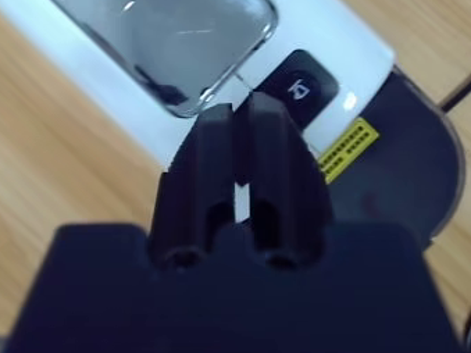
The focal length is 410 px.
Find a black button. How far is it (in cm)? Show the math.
Location: (306, 86)
Endpoints: (279, 67), (321, 109)
Apparent size = √((321 - 279)² + (109 - 67)²) = 59 px
Actual size ≈ 1.9 cm
Distance from the camera = focal length × actual size / apparent size = 410 × 1.9 / 59 = 13.2 cm
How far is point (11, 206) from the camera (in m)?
0.377
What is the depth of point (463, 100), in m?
0.343
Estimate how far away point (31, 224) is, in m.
0.376
